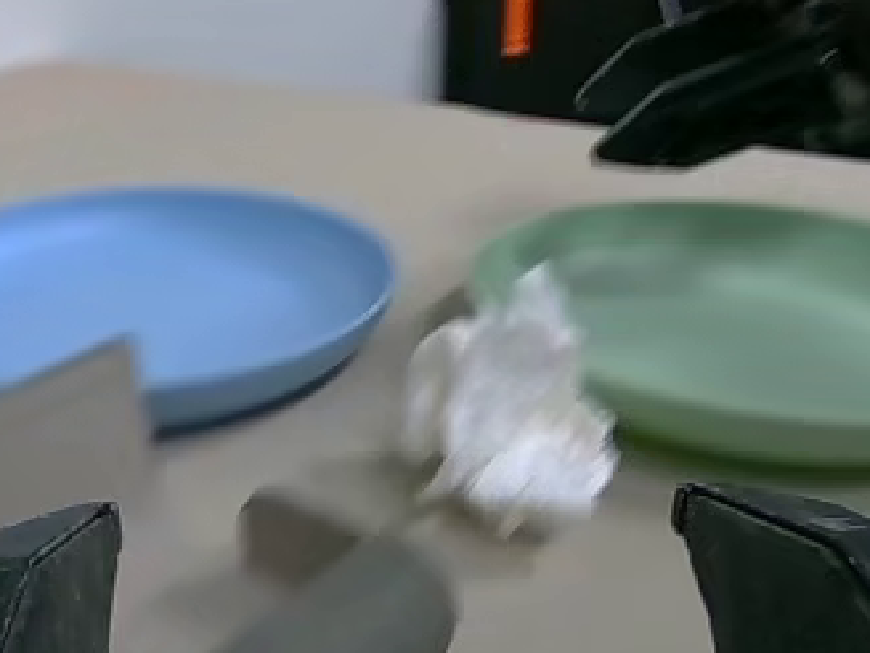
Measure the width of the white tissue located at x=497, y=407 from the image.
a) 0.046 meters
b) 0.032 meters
a)

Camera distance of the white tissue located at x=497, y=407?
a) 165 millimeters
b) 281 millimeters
b)

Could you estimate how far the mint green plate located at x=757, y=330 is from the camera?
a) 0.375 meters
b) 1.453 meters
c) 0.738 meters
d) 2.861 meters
a)

